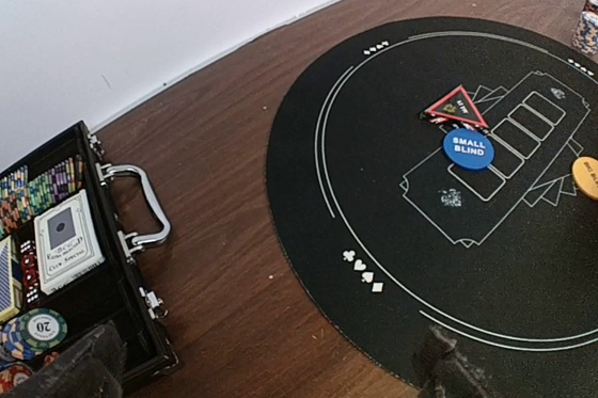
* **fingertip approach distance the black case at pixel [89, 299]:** 0.123 m.
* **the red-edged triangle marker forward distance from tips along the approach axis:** 0.249 m.
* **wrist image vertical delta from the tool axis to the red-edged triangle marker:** 0.010 m up.
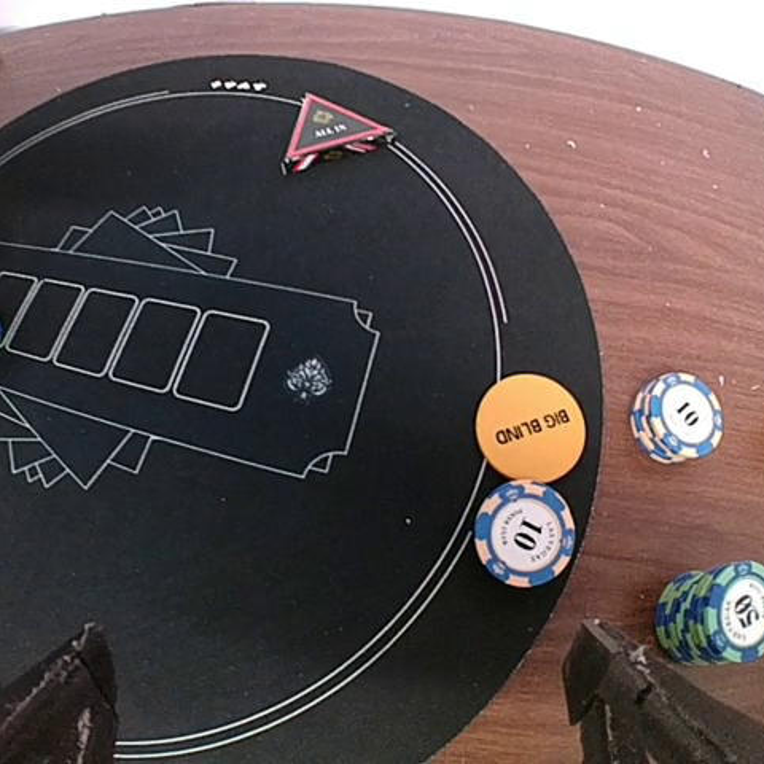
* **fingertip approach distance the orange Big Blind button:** 0.129 m.
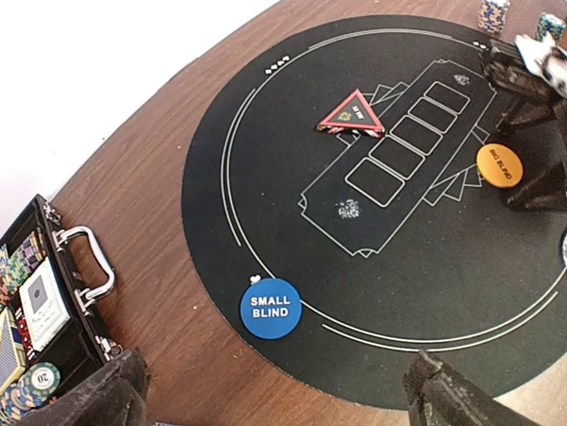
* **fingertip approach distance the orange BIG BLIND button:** 0.181 m.
